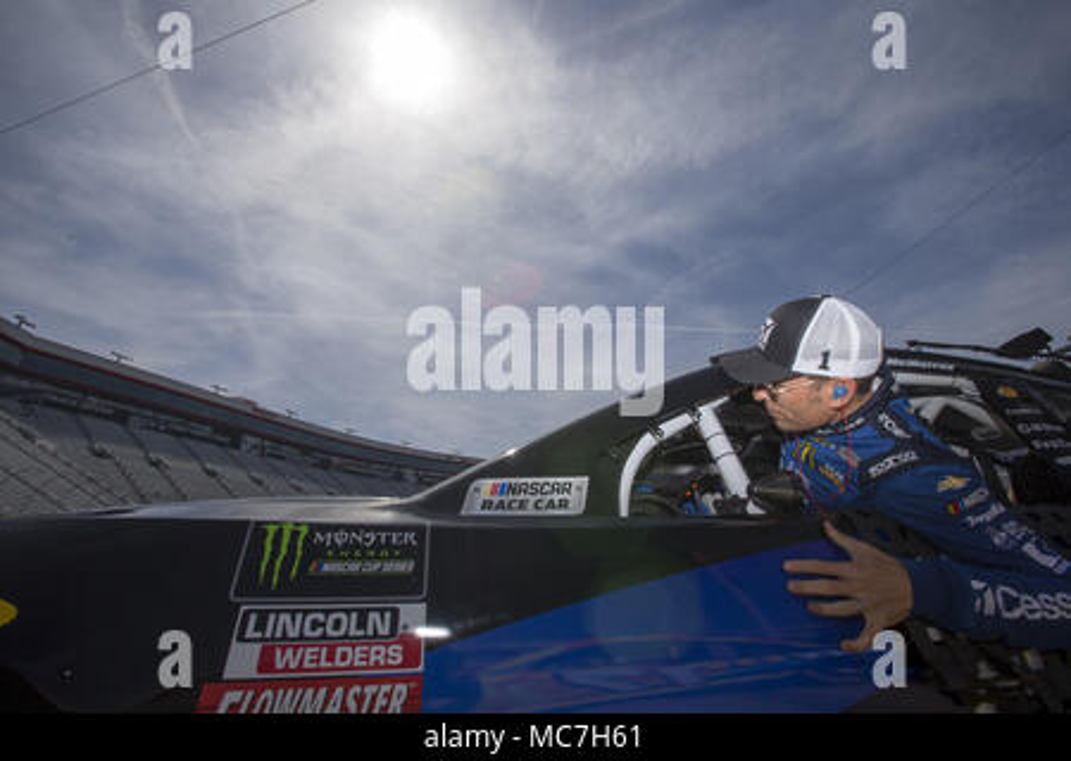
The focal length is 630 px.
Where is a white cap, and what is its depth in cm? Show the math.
Position in the image: (810, 343)
Edges: (717, 360), (879, 331)
Span in pixels = √((879 − 717)² + (360 − 331)²) = 165 px
True span ≈ 26.4 cm
Distance from the camera = focal length × true span ÷ span in pixels = 630 × 26.4 ÷ 165 = 100.8 cm
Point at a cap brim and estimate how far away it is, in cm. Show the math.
Position in the image: (753, 367)
Edges: (712, 360), (793, 374)
Span in pixels = √((793 − 712)² + (374 − 360)²) = 82 px
True span ≈ 13.4 cm
Distance from the camera = focal length × true span ÷ span in pixels = 630 × 13.4 ÷ 82 = 103.0 cm
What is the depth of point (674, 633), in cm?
67.9
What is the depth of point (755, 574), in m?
0.730
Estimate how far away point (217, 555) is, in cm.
67.5
